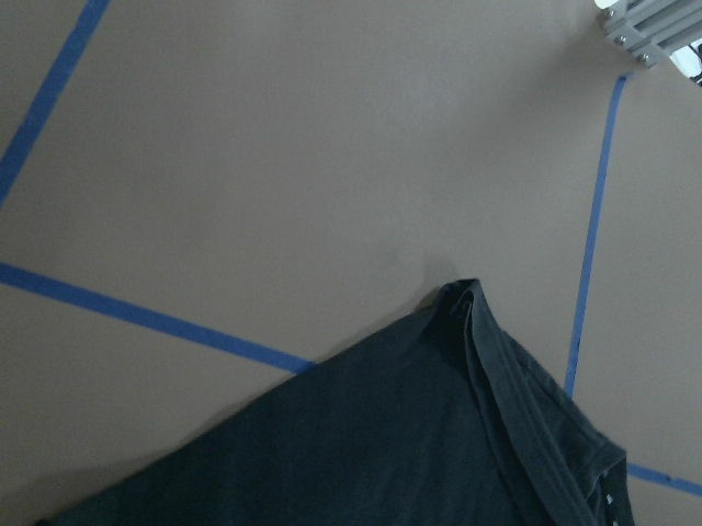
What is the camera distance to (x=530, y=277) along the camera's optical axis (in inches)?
15.49

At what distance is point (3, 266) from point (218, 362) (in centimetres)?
11.9

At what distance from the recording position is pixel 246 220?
0.31 meters

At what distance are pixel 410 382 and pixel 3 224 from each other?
9.73 inches

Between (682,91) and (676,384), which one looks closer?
(676,384)

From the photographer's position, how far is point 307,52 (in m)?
0.34

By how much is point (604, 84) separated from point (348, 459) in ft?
1.31

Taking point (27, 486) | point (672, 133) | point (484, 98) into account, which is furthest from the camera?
point (672, 133)

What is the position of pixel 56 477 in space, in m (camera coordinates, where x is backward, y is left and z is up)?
(-0.253, 0.147, -0.106)

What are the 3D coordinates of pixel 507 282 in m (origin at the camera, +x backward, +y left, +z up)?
(-0.384, -0.117, -0.012)

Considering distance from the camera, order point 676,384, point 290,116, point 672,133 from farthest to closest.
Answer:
point 672,133
point 676,384
point 290,116

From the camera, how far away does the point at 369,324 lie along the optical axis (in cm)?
33.4

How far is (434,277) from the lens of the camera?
14.09 inches

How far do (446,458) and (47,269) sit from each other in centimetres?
26.4

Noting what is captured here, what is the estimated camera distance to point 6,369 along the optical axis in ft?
0.82

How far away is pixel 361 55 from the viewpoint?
1.186 ft

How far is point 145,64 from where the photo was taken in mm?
299

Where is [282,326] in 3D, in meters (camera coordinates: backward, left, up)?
(-0.311, 0.042, -0.037)

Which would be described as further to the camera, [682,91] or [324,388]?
[682,91]

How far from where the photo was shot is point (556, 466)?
1.213ft

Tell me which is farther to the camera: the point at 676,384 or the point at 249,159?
the point at 676,384

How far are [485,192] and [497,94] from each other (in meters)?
0.09

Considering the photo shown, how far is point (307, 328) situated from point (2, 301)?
0.530 ft
